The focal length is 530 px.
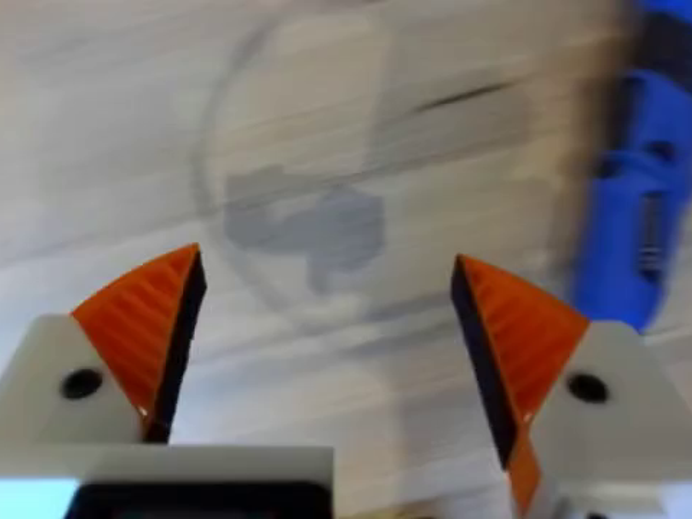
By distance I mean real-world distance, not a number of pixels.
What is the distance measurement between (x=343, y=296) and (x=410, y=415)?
9.6 cm

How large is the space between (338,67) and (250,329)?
0.17 m

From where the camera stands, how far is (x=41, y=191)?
297 millimetres

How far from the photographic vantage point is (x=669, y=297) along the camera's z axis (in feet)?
1.11

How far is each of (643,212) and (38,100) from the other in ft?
1.09

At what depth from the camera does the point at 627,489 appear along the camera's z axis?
104mm

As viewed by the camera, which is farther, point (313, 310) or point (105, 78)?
point (313, 310)

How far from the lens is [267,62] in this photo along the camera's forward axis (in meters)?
0.29

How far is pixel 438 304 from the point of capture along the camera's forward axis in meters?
0.33

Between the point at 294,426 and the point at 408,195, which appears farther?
the point at 294,426

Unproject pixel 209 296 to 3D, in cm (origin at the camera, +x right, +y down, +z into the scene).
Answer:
(-8.4, 2.3, 32.1)

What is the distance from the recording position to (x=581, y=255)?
1.006ft

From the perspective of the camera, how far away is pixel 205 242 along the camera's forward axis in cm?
31.2

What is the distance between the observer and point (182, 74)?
0.28 meters

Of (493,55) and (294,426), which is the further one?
(294,426)

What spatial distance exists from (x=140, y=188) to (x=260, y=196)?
2.73 inches

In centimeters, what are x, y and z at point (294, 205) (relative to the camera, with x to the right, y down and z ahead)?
(-3.0, -3.2, 30.9)
